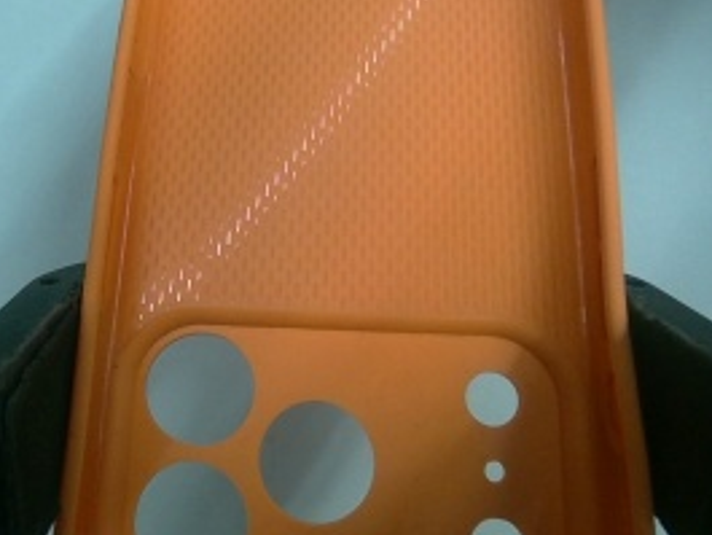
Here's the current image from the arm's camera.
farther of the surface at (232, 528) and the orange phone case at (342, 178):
The surface at (232, 528).
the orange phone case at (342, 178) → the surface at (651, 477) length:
5.5 centimetres.
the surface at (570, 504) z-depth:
8.2 centimetres.
